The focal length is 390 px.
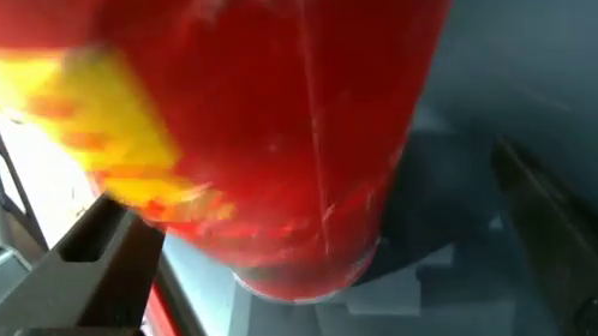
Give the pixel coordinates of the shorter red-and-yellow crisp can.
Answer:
(268,84)

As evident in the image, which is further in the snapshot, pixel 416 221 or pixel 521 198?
pixel 416 221

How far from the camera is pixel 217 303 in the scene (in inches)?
6.02

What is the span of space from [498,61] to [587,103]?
43 millimetres

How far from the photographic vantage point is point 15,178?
1.199 feet

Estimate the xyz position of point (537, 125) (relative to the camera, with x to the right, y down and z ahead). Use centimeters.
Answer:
(10.7, -1.9, 17.0)

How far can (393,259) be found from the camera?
152 millimetres

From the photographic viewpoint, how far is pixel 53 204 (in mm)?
365

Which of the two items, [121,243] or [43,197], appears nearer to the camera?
[121,243]

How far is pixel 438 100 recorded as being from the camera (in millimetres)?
181

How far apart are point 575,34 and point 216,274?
0.21 metres

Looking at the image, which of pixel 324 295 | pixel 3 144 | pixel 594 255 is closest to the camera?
pixel 594 255

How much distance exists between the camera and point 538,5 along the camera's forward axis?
0.20 meters

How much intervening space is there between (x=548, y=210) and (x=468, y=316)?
6.7cm

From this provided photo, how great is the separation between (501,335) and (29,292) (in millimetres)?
140

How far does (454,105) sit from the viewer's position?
179mm

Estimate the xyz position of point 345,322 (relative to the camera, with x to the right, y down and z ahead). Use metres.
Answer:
(0.017, 0.056, 0.144)

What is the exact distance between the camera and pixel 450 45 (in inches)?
7.67
